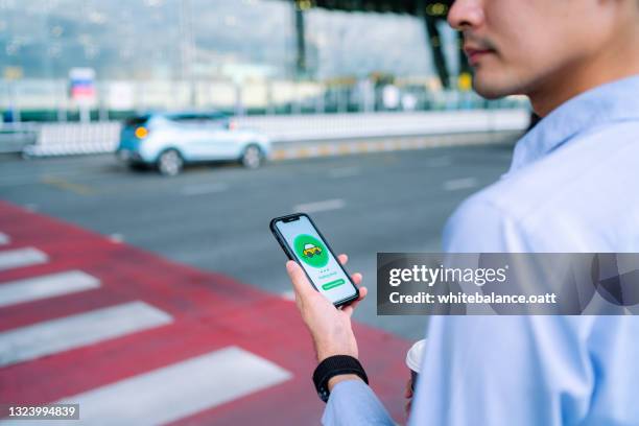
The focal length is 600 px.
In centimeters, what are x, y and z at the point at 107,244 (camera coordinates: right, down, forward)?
(-269, 40, 759)

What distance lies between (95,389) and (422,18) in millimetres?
40133

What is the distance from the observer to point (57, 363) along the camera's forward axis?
4.26 metres

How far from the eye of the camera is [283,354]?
14.4 ft

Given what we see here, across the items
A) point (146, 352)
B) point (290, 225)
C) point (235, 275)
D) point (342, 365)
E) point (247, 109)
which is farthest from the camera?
point (247, 109)

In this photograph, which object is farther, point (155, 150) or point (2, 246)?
point (155, 150)

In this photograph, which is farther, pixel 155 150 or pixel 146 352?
pixel 155 150

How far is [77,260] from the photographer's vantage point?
6.88 m

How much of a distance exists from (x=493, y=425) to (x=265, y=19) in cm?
3267

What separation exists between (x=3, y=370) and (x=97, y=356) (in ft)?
2.03

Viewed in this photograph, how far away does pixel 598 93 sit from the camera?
2.74 feet

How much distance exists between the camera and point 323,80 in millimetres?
33406

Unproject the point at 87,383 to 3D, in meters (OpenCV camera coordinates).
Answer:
(-1.53, 1.12, 3.95)

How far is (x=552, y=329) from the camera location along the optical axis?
2.35ft

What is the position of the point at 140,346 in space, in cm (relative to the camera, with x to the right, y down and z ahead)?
(-135, 100, 452)

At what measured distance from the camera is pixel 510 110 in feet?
134

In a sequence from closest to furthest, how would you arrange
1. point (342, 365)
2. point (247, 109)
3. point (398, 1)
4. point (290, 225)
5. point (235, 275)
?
point (342, 365)
point (290, 225)
point (235, 275)
point (247, 109)
point (398, 1)

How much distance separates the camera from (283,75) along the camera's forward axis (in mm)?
32000

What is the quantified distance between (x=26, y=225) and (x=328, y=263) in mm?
8400

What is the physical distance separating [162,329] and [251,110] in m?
25.4

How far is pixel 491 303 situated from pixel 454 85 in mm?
43154

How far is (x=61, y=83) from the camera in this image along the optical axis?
78.8 feet

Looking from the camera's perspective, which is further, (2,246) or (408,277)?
(2,246)
